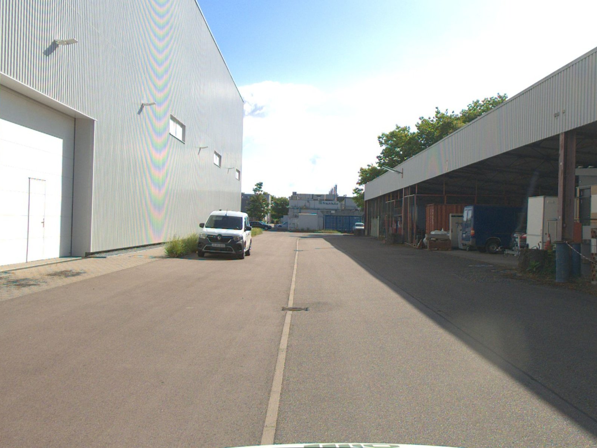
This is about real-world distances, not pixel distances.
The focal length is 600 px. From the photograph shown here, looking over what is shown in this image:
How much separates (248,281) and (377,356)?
9056mm

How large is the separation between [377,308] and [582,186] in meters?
12.2

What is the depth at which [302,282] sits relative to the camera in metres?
16.0

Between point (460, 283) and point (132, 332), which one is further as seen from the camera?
point (460, 283)

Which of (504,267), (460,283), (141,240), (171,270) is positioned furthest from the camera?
(141,240)

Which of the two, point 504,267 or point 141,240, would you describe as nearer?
point 504,267

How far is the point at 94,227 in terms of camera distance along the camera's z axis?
20.6 metres

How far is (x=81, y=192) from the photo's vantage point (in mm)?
20377

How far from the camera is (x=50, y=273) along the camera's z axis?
1487cm

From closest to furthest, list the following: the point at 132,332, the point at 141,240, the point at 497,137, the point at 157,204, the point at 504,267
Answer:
the point at 132,332 → the point at 504,267 → the point at 497,137 → the point at 141,240 → the point at 157,204

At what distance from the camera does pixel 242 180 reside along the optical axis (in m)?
69.7

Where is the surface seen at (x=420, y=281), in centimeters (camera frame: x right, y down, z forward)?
(316, 142, 1551)

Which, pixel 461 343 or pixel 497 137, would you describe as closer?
pixel 461 343

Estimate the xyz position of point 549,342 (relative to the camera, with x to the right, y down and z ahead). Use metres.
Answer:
(3.21, 1.45, 7.63)

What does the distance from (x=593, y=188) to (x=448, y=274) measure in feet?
18.9

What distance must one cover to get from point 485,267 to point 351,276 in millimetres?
5553

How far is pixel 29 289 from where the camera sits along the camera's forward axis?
11.8 m

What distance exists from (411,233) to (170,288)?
28945mm

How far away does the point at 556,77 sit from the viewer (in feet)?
56.4

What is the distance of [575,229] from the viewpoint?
16615 mm

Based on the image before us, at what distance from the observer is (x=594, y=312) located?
10.1 m

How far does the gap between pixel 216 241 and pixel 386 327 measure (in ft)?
48.6

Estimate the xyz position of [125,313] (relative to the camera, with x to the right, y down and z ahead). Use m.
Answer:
(-2.73, 1.35, 9.65)
